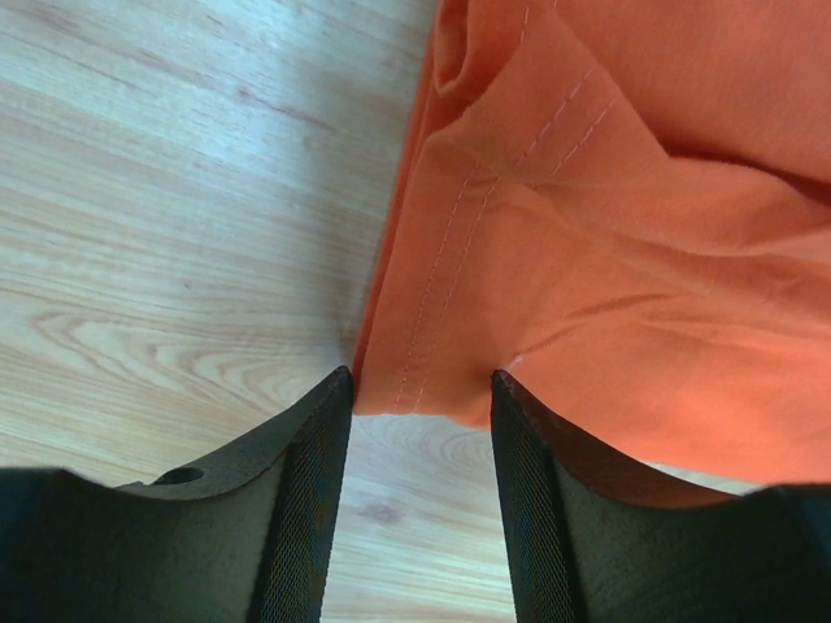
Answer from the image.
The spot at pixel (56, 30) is 0cm above the table.
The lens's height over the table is 12cm.
